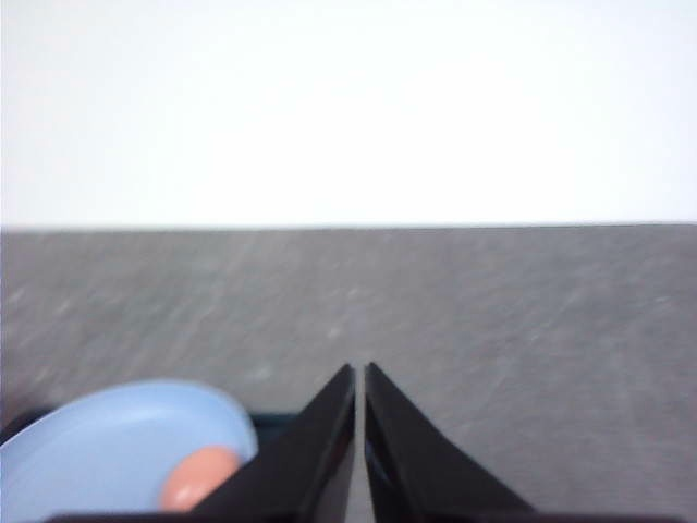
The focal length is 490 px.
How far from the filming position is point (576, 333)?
1.705 ft

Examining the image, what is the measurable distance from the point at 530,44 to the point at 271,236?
0.442 meters

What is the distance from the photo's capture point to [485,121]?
27.01 inches

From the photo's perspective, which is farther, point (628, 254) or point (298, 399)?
point (628, 254)

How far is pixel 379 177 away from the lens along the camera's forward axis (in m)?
0.732

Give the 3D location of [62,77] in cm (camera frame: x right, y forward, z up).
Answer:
(-40.9, 68.4, 25.2)

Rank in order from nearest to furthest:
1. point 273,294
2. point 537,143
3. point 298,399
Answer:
point 298,399
point 273,294
point 537,143

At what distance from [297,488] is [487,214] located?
28.41 inches

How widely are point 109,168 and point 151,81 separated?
0.510 feet

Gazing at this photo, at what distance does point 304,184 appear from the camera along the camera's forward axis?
743mm

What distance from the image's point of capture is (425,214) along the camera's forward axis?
2.488ft

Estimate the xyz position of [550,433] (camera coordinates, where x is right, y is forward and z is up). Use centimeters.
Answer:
(15.7, 40.4, -14.1)

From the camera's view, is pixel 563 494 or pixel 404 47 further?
pixel 404 47

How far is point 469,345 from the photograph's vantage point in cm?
50.5

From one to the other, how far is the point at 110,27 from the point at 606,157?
0.698 meters

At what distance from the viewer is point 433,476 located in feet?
0.240

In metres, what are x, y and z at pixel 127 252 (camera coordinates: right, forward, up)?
(-0.331, 0.712, 0.012)

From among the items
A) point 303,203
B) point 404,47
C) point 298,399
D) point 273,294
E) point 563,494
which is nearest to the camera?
point 563,494

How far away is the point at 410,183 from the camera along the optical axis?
0.735 metres

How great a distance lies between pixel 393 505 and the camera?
0.259 feet

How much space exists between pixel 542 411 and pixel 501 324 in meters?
0.127

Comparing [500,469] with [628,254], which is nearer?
[500,469]

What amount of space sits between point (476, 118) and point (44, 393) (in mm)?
600
